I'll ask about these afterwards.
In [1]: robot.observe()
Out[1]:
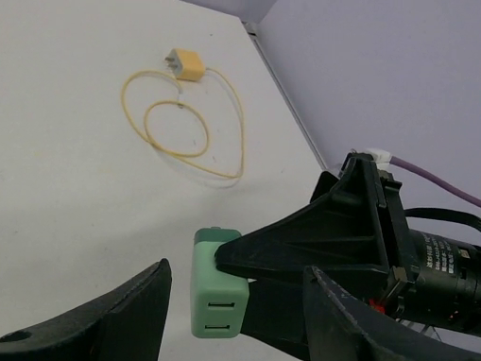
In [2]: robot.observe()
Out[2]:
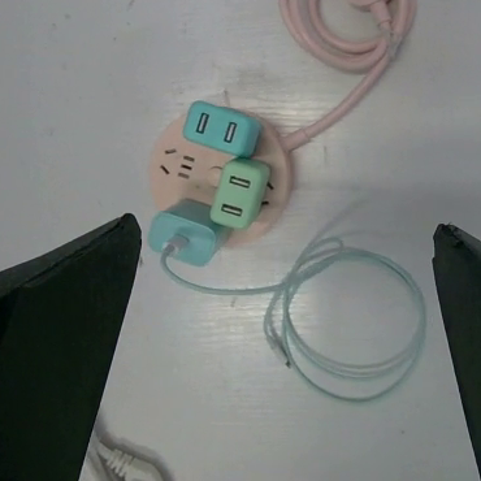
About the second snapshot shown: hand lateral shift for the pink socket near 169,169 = left 93 mm
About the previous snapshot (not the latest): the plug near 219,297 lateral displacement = left 9 mm
